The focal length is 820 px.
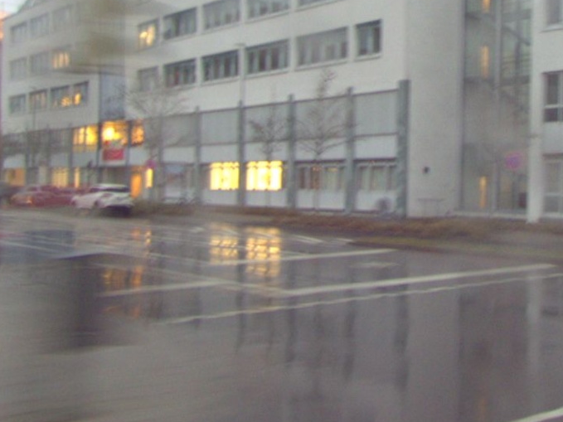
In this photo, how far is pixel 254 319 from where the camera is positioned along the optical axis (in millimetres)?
10455

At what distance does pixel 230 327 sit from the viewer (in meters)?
9.88

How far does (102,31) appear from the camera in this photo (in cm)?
7063

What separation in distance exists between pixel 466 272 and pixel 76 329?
8.75 m

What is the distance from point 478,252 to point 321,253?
3.85 metres

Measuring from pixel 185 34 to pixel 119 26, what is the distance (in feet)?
33.9

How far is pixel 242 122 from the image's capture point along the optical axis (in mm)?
54069

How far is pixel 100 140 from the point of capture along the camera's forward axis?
2821 inches

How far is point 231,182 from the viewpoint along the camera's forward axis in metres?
55.6

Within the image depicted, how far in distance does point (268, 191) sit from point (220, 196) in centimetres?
555

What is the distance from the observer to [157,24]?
6405 centimetres

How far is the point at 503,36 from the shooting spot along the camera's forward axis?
42.7m

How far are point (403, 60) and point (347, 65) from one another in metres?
4.46

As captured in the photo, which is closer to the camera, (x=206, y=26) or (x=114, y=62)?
(x=206, y=26)

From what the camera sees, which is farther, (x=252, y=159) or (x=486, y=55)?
(x=252, y=159)

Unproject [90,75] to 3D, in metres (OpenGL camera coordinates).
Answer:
(-16.26, 11.29, -72.34)

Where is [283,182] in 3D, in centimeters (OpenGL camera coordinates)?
(21, 167, -5135)

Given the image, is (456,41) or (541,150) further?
(456,41)

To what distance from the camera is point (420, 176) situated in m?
43.1

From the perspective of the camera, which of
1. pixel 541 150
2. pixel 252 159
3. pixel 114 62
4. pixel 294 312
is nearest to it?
pixel 294 312

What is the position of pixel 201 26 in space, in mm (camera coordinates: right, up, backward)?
(-5497, 12425, -58258)

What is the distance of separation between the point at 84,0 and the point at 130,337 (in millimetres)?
4276

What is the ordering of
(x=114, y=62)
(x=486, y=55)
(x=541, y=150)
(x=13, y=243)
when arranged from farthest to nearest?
(x=114, y=62) → (x=486, y=55) → (x=541, y=150) → (x=13, y=243)
